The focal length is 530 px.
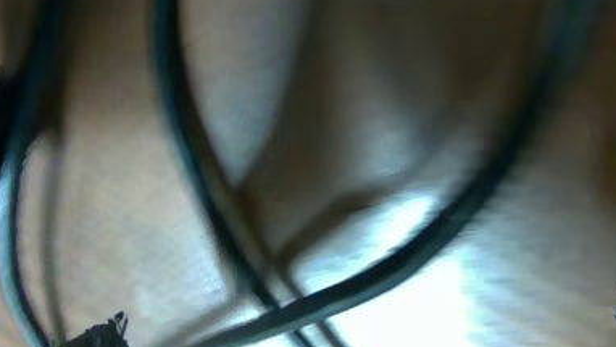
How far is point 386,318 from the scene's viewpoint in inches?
4.28

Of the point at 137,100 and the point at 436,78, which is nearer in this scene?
the point at 436,78

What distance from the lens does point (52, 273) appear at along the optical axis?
14.3 cm

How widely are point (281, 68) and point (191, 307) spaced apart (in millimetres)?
63

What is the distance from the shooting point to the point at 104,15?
0.364 feet

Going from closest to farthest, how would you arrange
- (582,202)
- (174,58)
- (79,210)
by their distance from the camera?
(582,202), (174,58), (79,210)

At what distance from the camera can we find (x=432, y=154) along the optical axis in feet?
0.307

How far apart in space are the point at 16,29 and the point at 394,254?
0.093m

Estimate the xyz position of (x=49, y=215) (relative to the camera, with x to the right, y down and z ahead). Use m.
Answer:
(-0.062, 0.010, 0.136)

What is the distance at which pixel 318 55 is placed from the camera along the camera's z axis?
0.096 m

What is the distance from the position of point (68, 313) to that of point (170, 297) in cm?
3.4

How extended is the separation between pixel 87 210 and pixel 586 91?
0.111 metres

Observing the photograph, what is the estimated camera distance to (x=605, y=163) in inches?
3.24

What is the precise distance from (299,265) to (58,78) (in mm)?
66

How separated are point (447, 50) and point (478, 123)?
0.54 inches

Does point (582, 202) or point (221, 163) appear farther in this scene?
point (221, 163)

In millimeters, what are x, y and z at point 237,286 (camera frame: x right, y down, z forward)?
(-15, 26, 121)

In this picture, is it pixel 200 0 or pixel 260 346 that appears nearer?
pixel 200 0

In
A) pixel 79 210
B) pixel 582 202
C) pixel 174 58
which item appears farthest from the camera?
pixel 79 210

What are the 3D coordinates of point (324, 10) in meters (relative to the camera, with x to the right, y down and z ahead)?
(0.003, -0.029, 0.093)

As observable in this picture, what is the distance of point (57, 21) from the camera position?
0.379ft

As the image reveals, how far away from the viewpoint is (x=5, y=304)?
0.503ft

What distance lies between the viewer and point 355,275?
108 millimetres
